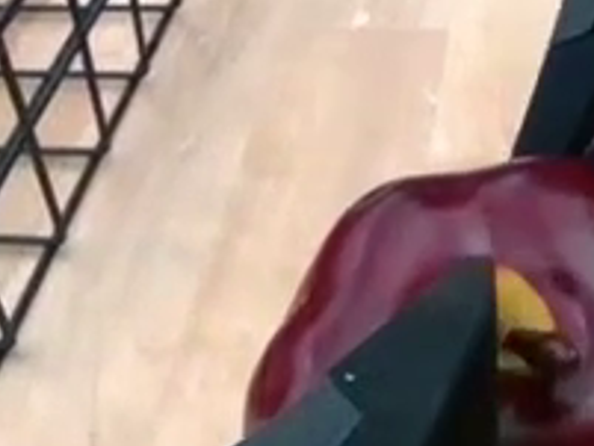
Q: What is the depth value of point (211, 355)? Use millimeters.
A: 212
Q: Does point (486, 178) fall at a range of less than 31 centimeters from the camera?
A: Yes
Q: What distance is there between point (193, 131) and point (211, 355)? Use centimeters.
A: 6.9
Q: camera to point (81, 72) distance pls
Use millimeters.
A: 279
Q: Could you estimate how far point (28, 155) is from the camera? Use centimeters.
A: 26.4
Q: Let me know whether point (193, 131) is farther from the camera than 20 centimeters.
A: Yes
